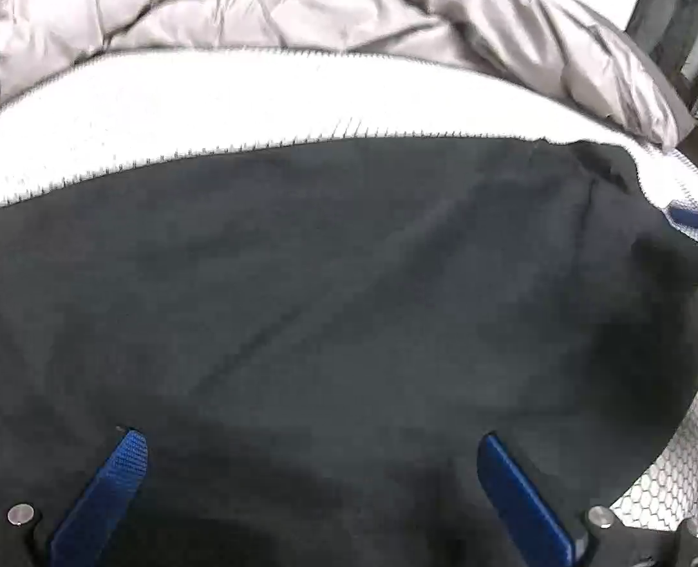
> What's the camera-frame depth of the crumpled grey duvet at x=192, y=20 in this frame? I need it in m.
0.412 metres
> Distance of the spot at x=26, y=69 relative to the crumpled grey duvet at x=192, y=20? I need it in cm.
22.9 centimetres
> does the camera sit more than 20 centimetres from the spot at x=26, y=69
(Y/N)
Y
